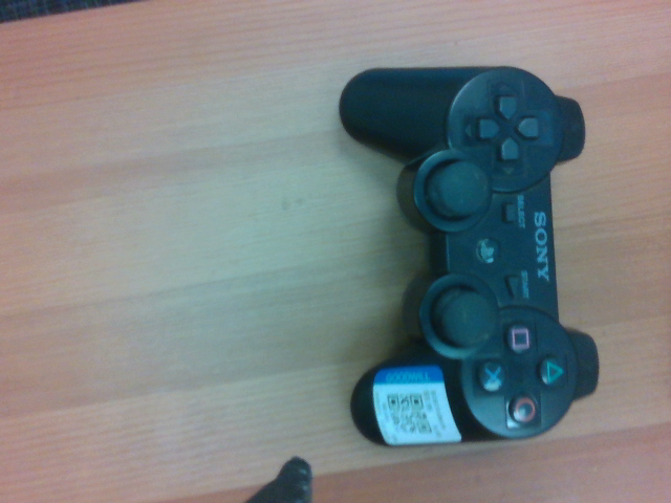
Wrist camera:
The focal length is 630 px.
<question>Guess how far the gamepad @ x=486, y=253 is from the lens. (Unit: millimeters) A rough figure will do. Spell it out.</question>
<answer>Two hundred twenty-four millimetres.</answer>
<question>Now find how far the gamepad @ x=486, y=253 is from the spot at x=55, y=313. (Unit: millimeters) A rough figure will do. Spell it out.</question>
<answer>One hundred seventy-seven millimetres.</answer>
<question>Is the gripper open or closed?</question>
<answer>I can't tell, because only one dark tip that may be part of the gripper is in view.</answer>
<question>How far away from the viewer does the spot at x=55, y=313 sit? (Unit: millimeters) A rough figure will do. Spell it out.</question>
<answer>Two hundred sixty-seven millimetres.</answer>
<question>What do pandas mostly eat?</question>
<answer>Pandas mostly eat bamboo.</answer>
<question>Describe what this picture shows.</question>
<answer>A black Sony game controller with a QR code sticker on one grip lies on a light wooden surface, with a dark tip poking in at the bottom edge.</answer>
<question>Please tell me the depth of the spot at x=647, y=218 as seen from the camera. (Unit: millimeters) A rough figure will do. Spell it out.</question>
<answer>Two hundred seventy-two millimetres.</answer>
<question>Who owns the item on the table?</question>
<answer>The photo can't tell me that.</answer>
